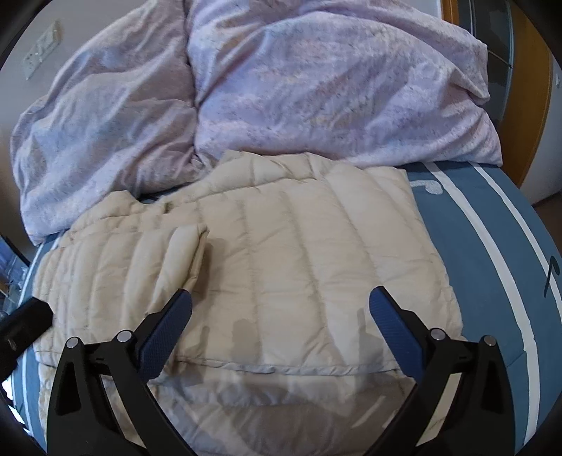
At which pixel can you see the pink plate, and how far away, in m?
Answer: can't see any pink plate
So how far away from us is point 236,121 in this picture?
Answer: 0.267 metres
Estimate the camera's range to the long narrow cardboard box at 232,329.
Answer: not in view
